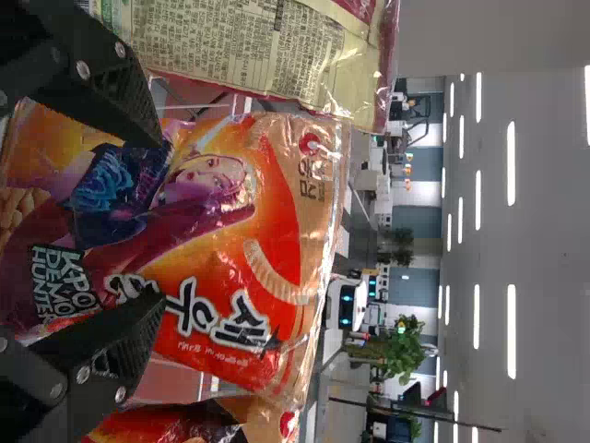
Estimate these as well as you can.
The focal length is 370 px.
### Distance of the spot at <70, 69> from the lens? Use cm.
9.9cm.

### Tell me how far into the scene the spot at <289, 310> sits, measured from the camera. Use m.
0.179m.

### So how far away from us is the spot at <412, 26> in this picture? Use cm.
182.8cm.

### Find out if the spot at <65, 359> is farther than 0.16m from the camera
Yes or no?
No.

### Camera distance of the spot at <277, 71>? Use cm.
22.5cm.

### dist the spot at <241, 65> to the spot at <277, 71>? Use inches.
0.8in.

